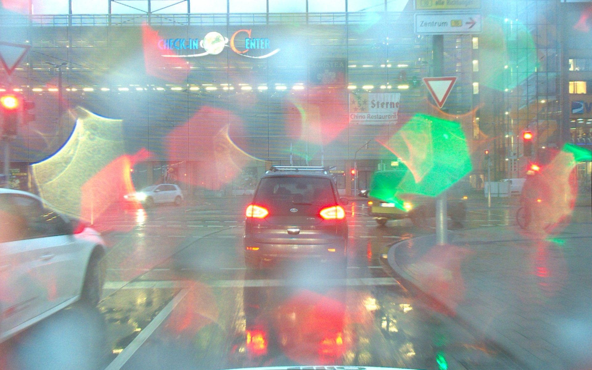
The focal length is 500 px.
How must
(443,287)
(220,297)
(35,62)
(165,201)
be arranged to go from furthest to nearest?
(165,201)
(35,62)
(220,297)
(443,287)

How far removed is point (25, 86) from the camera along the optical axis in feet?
36.9

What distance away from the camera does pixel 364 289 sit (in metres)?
7.80

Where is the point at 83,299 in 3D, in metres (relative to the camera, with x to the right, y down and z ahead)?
(-2.41, 1.24, 5.51)

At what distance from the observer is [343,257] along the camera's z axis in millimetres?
7929

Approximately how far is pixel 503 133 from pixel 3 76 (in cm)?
1159

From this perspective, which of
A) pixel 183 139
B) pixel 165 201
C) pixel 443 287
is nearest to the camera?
pixel 443 287

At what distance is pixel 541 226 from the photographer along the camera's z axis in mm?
16317

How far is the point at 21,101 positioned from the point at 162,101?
57836 mm

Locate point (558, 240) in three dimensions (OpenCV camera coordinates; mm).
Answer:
(6112, 1331, 11804)

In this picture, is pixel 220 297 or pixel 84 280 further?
pixel 220 297

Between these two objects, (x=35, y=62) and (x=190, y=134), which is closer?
(x=35, y=62)

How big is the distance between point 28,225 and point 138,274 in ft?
12.9

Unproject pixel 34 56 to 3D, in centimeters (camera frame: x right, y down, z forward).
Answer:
(-601, -271, 1123)

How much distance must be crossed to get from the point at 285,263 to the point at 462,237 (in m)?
7.50

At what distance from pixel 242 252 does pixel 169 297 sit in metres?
1.43

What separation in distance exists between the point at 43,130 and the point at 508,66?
11034mm

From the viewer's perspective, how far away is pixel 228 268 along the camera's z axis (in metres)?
8.81

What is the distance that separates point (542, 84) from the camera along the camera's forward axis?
11767 millimetres

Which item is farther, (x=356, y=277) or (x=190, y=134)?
(x=190, y=134)

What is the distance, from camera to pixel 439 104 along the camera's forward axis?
12.2 metres

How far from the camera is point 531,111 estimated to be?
11.9 meters

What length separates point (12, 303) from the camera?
4.02m
